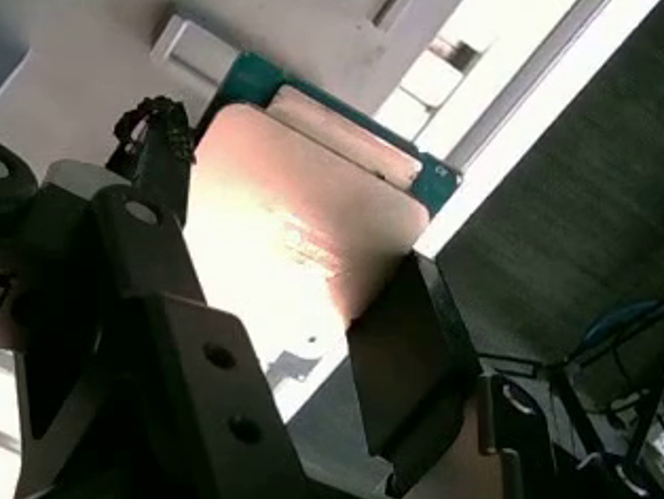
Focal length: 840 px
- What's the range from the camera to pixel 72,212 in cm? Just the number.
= 11.2
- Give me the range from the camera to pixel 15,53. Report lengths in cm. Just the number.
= 26.3
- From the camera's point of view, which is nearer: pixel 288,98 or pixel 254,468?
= pixel 254,468
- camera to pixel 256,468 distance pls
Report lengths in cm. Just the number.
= 7.7
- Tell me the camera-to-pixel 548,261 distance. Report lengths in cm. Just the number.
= 131.5
